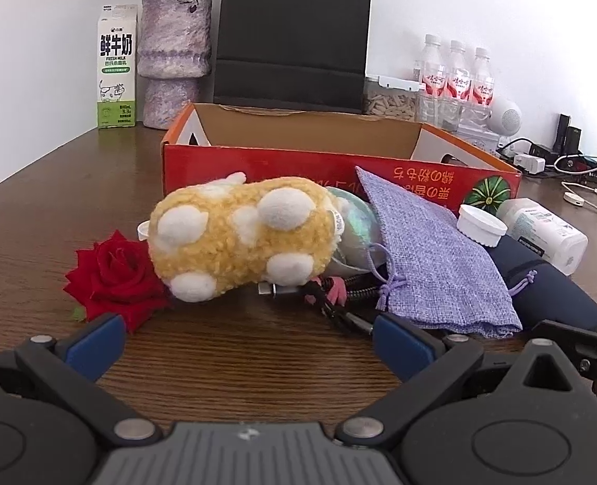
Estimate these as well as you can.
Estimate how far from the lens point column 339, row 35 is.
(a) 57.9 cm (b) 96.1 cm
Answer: a
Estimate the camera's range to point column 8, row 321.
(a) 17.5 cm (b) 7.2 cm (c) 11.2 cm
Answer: a
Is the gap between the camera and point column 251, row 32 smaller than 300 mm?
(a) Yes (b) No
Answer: b
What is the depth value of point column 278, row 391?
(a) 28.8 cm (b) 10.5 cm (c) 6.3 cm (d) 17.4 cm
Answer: d
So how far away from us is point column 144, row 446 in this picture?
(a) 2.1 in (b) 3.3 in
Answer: a
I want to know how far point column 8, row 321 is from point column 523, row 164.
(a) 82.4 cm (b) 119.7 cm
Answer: a
